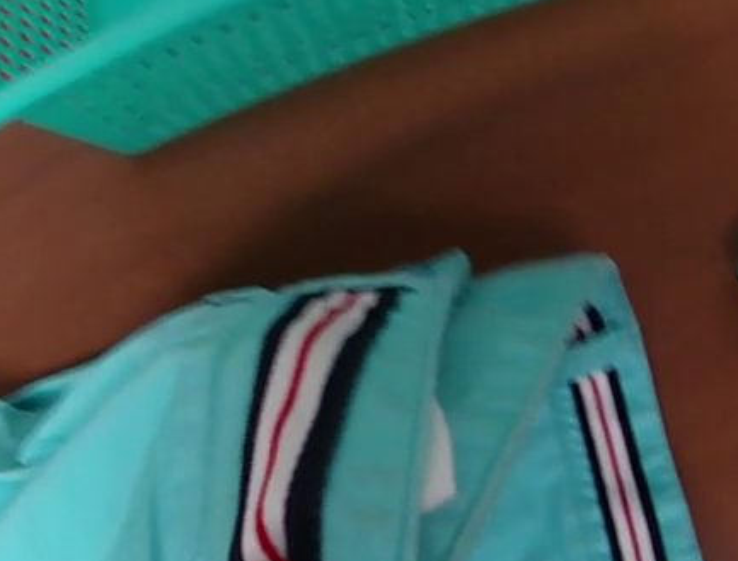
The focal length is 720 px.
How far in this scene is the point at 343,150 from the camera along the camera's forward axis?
0.982 ft

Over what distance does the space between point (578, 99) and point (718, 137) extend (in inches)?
2.45

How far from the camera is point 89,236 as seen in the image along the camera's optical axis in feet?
1.03

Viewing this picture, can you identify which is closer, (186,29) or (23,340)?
(186,29)

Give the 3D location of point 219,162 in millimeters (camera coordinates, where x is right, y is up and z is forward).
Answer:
(-66, 52, 311)

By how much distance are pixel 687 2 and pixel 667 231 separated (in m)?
0.12

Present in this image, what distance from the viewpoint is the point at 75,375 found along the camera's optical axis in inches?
10.93

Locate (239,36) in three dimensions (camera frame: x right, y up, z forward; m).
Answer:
(-0.046, 0.087, 0.243)

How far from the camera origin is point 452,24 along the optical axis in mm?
296

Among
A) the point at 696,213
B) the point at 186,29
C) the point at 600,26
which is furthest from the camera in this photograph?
the point at 600,26

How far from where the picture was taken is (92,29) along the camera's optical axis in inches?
13.38

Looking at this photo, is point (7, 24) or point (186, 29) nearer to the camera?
point (186, 29)

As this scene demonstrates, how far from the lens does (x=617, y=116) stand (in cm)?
27.9

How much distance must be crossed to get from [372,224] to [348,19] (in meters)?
0.08

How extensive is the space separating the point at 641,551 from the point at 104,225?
0.858ft

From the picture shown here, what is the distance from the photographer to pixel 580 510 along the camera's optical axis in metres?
0.23

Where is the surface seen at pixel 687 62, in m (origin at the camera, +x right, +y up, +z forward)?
(0.140, 0.095, 0.280)

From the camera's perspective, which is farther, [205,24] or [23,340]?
[23,340]

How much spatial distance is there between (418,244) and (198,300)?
9.3 cm

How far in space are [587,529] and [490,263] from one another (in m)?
0.10

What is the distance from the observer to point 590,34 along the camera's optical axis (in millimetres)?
294

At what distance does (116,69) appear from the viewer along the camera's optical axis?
23.4 centimetres

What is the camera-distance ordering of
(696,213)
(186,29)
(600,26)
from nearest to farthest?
(186,29)
(696,213)
(600,26)
